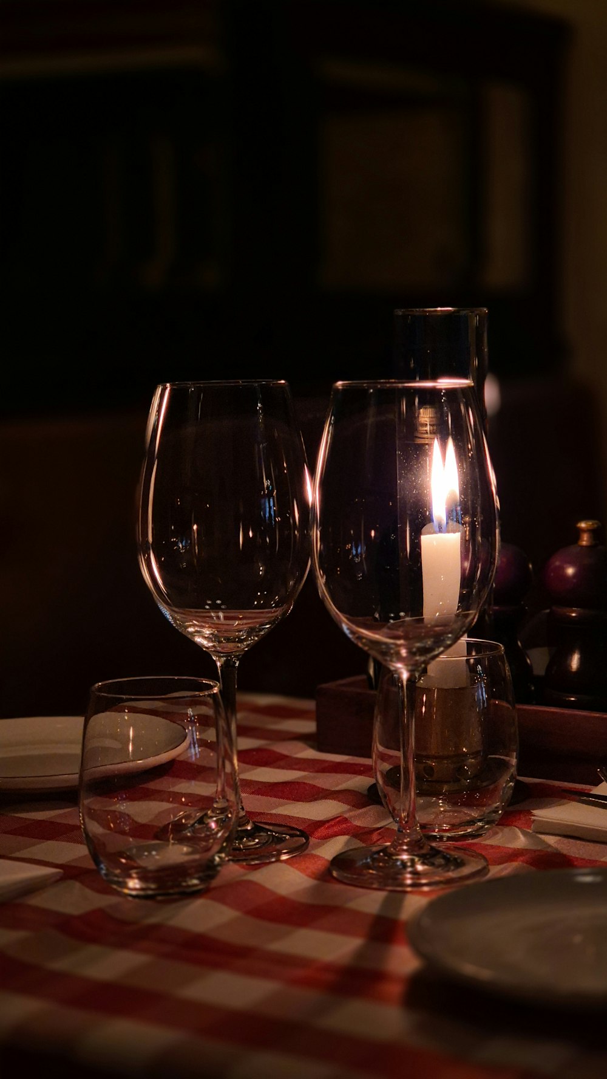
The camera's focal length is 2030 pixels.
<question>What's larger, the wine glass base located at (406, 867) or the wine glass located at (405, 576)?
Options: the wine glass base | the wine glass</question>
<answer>the wine glass</answer>
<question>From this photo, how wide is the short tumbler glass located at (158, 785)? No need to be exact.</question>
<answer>3 in</answer>
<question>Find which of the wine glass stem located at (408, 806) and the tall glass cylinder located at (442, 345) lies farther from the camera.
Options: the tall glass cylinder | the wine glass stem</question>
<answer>the tall glass cylinder</answer>
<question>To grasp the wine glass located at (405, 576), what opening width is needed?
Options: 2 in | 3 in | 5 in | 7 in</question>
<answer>3 in</answer>
